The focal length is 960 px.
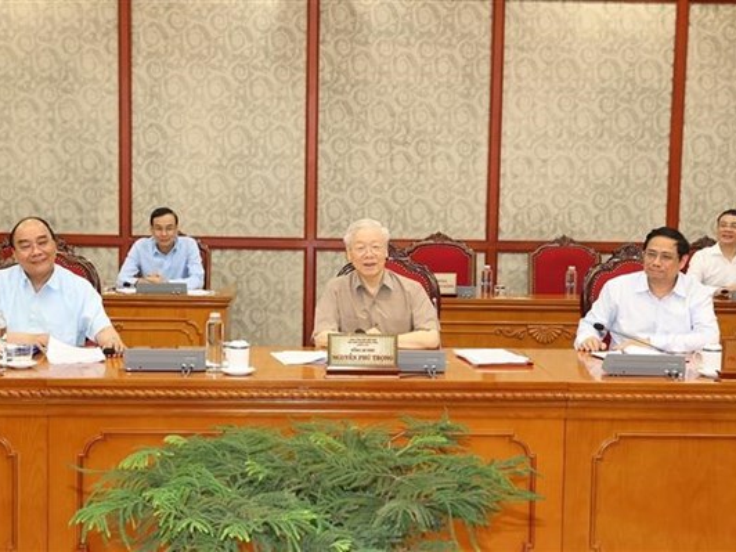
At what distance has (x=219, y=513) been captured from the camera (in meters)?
1.75

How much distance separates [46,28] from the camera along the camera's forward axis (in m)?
6.95

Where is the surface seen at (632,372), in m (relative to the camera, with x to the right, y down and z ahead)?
(0.78, 0.28, 2.82)

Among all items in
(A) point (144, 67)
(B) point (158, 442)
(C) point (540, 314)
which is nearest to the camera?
(B) point (158, 442)

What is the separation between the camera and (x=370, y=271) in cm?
356

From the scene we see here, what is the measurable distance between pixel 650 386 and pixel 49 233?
7.04 feet

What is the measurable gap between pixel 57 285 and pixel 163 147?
370 cm

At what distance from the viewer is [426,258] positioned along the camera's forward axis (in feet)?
20.0

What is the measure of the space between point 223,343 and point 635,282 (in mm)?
1743

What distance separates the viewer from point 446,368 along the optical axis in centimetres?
288

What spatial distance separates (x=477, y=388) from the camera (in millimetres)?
2664

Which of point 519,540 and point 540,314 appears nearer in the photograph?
point 519,540

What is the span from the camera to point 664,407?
8.82 feet

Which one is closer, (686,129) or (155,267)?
(155,267)

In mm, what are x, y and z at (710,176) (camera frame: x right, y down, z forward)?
(2619, -762, 7359)

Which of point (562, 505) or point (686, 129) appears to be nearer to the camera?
point (562, 505)

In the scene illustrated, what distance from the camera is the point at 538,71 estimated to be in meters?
7.20

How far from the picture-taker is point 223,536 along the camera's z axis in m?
1.69

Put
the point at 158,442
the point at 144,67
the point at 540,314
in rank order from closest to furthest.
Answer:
1. the point at 158,442
2. the point at 540,314
3. the point at 144,67

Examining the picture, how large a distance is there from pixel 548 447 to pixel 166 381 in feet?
3.50

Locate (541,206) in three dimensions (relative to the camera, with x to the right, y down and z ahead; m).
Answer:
(1.32, -0.53, 7.31)

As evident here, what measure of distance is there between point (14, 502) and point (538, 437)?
56.4 inches

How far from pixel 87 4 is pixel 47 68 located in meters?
0.55
